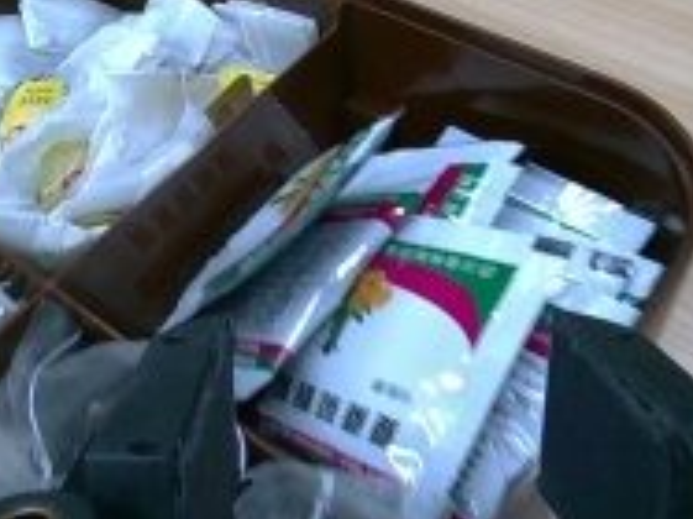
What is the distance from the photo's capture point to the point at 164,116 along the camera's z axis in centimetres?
24.4

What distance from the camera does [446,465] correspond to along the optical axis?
6.75 inches

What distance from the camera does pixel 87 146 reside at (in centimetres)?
23.8

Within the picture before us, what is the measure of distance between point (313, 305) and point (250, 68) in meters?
0.105

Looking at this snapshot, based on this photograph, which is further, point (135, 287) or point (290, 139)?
point (290, 139)

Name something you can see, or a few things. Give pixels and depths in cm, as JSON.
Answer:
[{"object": "red-and-green sachets", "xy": [402, 335], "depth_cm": 19.5}]

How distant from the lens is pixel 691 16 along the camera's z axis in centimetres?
31.8

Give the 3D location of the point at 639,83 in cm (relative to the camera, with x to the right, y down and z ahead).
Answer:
(10.6, -6.3, 30.0)

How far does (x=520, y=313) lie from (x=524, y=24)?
0.585 ft

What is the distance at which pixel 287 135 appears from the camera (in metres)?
0.253

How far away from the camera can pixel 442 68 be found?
0.244 meters

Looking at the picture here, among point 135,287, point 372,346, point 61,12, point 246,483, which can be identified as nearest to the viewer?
point 246,483

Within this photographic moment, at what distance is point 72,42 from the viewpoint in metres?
0.283

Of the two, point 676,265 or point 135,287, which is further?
point 135,287

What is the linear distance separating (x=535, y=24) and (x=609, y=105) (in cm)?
12.4

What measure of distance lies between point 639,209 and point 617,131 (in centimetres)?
2.2

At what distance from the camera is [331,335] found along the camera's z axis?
0.204m

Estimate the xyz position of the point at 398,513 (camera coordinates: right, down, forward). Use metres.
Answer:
(0.010, 0.051, 0.158)
